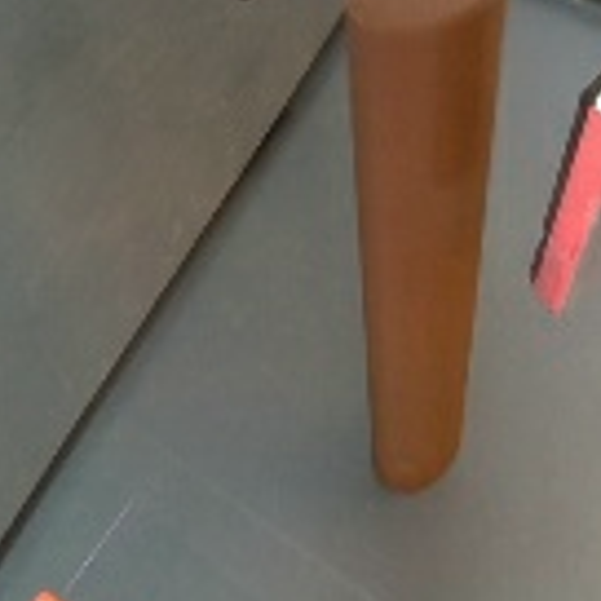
**Find the distance between the point at 130,125 and the camera.
A) 55.5 centimetres B) 27.1 centimetres**
B

**Tell me how far into the scene the point at 426,351 sits, measured from the camera.
A) 18.5 centimetres B) 10.4 centimetres**
A

**The point at 37,492 is how far from the camera?
A) 15.3 centimetres B) 9.2 centimetres C) 25.5 centimetres D) 5.5 centimetres**
C

**depth from camera for the point at 444,563
A) 43.6 centimetres B) 22.8 centimetres C) 83.1 centimetres**
B

**Give me the range from the camera to the point at 377,444.
A) 43.2 centimetres B) 22.7 centimetres**
B

